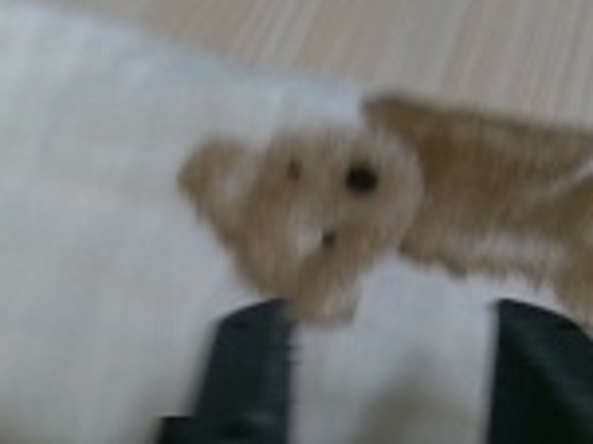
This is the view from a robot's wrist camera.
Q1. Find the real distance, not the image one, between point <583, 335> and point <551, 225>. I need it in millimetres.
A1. The distance is about 61 mm.

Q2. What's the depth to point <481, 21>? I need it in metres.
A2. Its depth is about 0.176 m.

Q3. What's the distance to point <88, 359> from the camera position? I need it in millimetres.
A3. 131 mm from the camera.

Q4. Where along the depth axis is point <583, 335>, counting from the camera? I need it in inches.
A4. Roughly 3.7 in from the viewpoint.

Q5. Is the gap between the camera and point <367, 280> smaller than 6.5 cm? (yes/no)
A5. No.

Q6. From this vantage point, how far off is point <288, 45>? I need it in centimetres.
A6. 16.7 cm or so.

